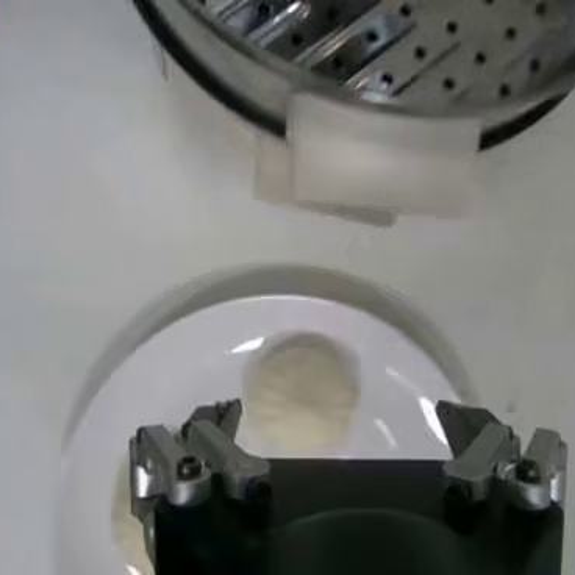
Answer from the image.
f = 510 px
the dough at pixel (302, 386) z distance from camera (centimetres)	39.4
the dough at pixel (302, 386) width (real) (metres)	0.085
